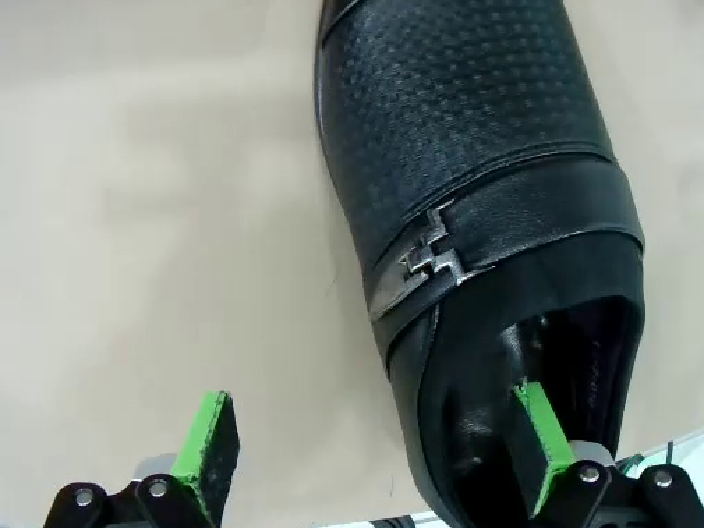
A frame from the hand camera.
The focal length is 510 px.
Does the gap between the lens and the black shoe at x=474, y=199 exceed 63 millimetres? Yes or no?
yes
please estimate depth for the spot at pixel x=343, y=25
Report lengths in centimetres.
Depth: 15.7 centimetres.
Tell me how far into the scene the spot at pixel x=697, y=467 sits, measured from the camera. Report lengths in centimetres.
It's about 43.9 centimetres away.
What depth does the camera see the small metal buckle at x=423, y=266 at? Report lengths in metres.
I'd say 0.132 metres.
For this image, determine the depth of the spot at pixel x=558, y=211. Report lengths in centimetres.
Close to 12.0 centimetres.
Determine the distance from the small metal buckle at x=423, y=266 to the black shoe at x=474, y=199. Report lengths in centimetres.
Around 2.2 centimetres.
